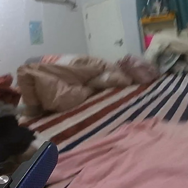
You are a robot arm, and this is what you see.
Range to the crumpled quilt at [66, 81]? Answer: 0.99 m
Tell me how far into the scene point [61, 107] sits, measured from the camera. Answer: 0.86 m
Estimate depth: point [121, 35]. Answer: 3.37 m
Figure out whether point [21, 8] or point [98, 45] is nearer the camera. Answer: point [21, 8]
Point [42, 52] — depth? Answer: 2.94 m
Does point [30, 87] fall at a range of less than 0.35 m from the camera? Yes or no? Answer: no
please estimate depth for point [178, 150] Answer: 0.36 m
